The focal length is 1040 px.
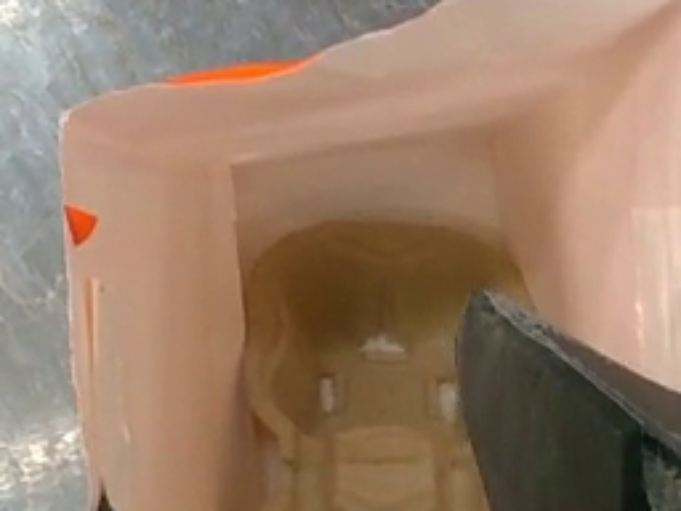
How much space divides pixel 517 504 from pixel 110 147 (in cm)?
9.4

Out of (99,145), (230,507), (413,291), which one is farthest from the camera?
(413,291)

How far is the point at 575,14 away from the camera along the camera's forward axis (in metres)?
0.183

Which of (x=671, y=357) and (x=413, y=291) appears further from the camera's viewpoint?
(x=413, y=291)

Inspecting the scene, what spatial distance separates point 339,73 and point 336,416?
0.729 ft

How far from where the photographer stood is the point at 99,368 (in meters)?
0.182

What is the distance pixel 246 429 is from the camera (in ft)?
1.197

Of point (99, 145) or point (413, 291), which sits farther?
point (413, 291)

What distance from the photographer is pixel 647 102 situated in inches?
7.84

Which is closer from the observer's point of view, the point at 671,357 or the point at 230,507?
the point at 671,357

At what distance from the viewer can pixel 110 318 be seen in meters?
0.191

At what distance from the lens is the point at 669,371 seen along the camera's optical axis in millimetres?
196

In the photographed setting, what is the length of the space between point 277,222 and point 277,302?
0.035 meters

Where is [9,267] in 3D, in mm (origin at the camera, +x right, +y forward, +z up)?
(-137, 419, -5)

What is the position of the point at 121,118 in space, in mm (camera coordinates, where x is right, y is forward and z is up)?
(-38, 175, 24)

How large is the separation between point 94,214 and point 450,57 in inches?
2.78

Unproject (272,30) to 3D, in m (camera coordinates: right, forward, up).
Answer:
(-0.029, 0.434, 0.095)

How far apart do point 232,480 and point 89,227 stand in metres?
0.192

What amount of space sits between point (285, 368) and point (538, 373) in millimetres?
262

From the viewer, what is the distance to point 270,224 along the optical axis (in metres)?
0.409

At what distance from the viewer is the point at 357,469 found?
13.66 inches

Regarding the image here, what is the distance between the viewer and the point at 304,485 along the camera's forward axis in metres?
0.351

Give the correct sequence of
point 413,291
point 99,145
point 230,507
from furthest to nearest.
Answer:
1. point 413,291
2. point 230,507
3. point 99,145
